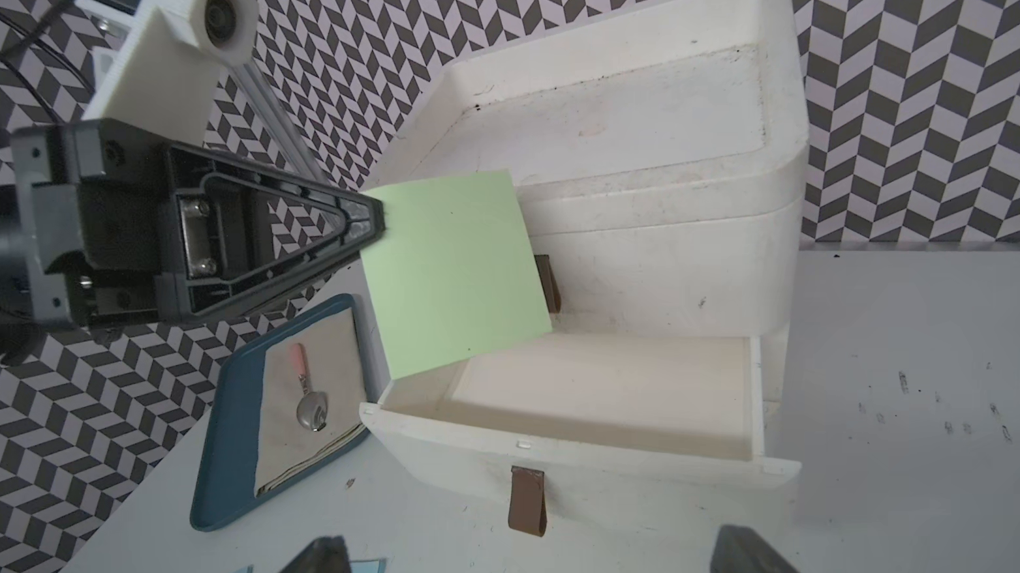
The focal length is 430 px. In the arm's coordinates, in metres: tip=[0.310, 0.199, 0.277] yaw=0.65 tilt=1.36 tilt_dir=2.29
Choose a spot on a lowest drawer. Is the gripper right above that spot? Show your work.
Lowest drawer: at (622, 485)
Where the gripper would land: below the image
Gap right in the image ≈ 0.024 m
Gap up in the image ≈ 0.076 m
Image right, in the arm's axes = (cos(yaw), sin(yaw)) = (cos(0.65), sin(0.65)) = (0.796, 0.605)
Image up, in the arm's axes = (-sin(yaw), cos(yaw)) = (-0.605, 0.796)
Move = gap right × image right + gap up × image up = 0.024 × (0.796, 0.605) + 0.076 × (-0.605, 0.796) = (-0.027, 0.075) m
New position = tip + move = (0.310, 0.199) + (-0.027, 0.075) = (0.283, 0.274) m
Length of the move = √((-0.027)² + 0.075²) = 0.080 m
Lined up (within 0.02 m)? 0.080 ≥ 0.02, so no
